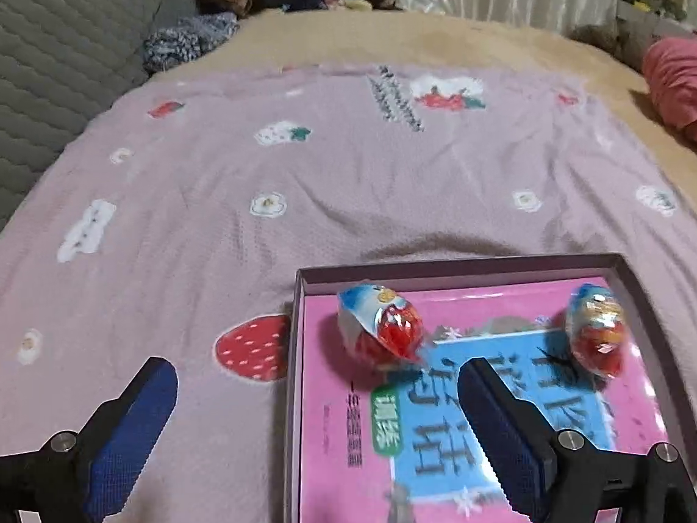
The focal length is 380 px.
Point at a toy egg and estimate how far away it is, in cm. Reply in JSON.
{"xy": [382, 333], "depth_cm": 22.4}
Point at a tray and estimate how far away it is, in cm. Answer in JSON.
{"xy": [399, 506], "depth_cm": 19.0}
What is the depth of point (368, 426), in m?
0.23
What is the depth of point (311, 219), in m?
0.35
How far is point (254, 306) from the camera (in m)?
0.30
